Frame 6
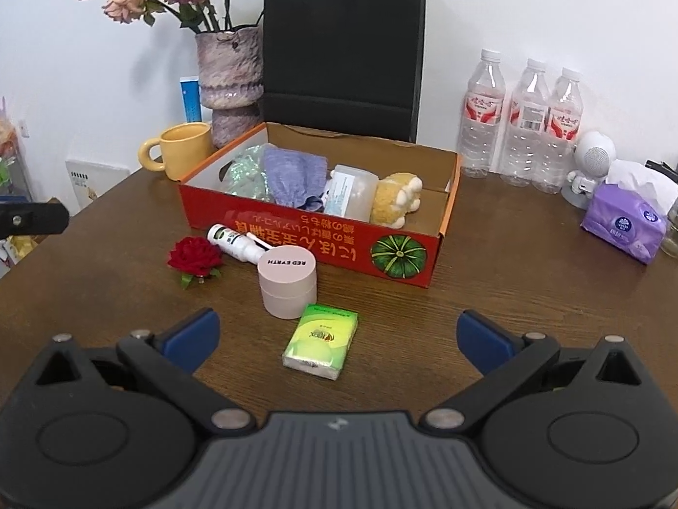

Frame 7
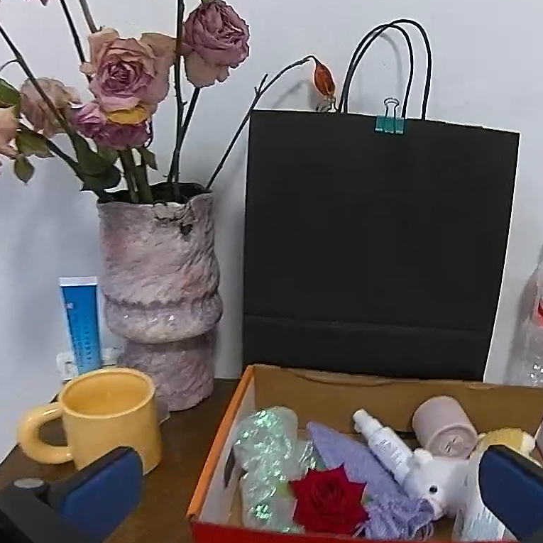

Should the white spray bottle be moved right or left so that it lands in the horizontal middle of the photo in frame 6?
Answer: right
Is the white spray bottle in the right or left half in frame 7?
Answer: right
